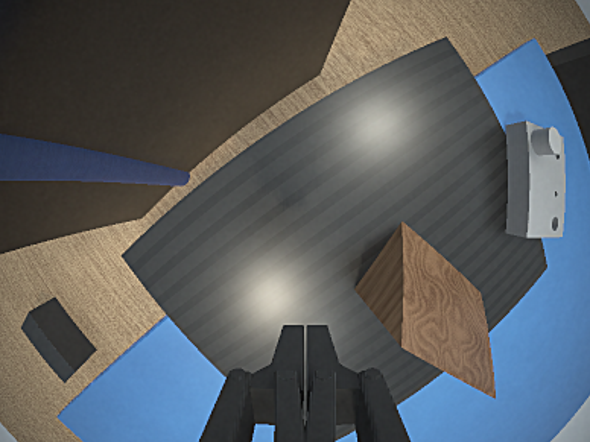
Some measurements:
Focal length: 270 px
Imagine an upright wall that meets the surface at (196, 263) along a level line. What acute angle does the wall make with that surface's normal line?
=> 0 degrees
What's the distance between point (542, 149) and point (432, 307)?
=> 228 millimetres
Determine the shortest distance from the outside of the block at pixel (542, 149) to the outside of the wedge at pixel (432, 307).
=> 80 millimetres
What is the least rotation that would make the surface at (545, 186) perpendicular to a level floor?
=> 90 degrees
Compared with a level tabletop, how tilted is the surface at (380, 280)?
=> 90 degrees
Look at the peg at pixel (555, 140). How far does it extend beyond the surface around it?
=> 28 millimetres
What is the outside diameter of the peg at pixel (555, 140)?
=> 31 millimetres
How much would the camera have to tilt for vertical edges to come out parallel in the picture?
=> 83 degrees
